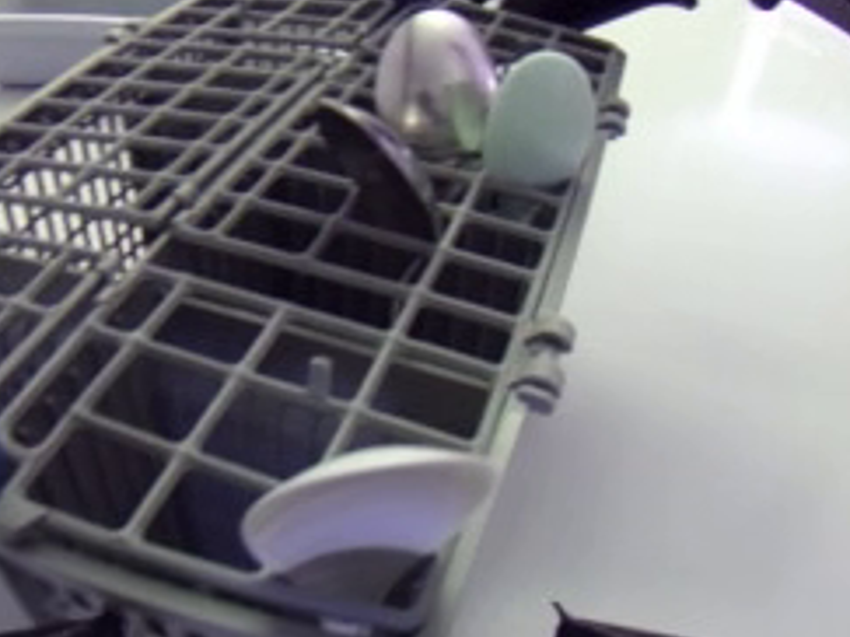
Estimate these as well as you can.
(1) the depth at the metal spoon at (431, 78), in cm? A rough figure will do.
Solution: 16 cm
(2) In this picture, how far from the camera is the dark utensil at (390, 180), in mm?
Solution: 133 mm
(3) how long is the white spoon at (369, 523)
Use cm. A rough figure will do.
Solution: 3 cm
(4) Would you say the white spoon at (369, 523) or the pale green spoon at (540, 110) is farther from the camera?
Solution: the pale green spoon
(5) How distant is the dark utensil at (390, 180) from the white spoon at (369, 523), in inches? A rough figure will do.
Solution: 3 in
